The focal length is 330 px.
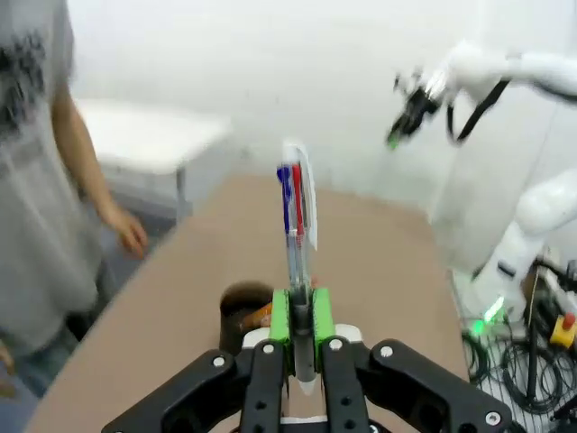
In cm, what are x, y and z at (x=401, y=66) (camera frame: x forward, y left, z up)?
(145.0, -57.1, 77.6)

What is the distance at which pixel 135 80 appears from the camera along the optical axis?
5.797 ft

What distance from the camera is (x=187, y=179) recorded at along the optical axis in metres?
2.096

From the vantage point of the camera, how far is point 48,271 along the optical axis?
43.6cm

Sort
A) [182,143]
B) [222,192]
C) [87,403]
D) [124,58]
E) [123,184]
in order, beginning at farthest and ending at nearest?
[123,184], [124,58], [182,143], [222,192], [87,403]

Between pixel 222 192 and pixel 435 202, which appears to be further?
pixel 435 202

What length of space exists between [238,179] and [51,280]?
0.529 meters

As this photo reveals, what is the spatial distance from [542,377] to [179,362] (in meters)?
0.823

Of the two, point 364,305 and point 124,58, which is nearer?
point 364,305

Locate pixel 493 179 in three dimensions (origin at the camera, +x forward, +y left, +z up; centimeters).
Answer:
(162.3, -118.8, 23.7)

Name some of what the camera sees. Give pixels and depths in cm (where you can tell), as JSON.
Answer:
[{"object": "pen holder", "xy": [245, 311], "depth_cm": 41.8}, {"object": "clear multi-colour pen", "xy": [297, 207]}]

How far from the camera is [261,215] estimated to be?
73.0 centimetres

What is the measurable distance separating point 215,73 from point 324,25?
0.647m

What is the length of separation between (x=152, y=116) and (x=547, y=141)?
6.750ft

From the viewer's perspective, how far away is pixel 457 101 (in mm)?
1475

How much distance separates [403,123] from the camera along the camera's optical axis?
702mm

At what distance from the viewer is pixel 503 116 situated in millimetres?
1431

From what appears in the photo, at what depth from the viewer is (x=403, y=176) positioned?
1.749 meters
